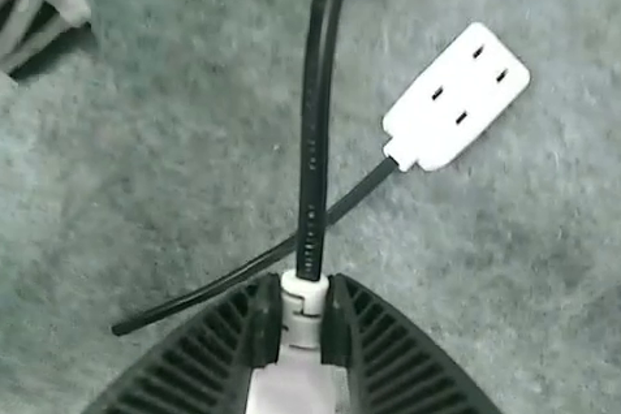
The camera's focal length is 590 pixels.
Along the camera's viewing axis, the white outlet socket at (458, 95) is 22.6 cm out.
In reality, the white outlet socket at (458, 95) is 3.2 cm wide.
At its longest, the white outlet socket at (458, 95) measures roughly 5.9 cm.
